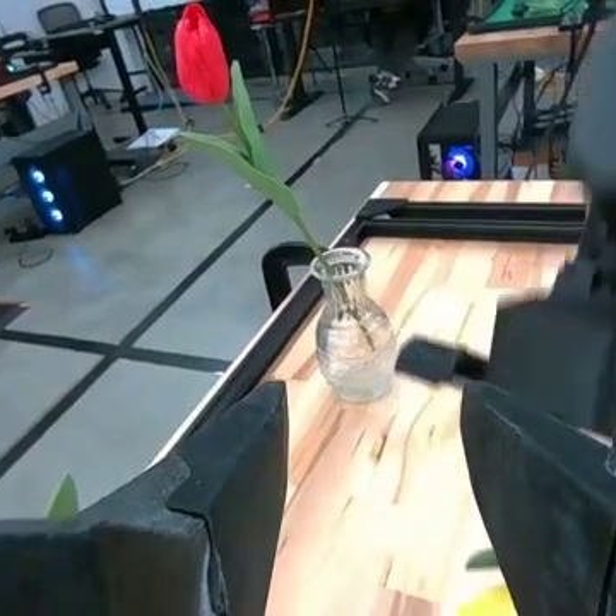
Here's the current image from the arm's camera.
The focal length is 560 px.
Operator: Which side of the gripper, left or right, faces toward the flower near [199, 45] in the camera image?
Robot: left
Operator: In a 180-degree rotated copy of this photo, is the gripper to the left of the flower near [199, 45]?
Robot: yes
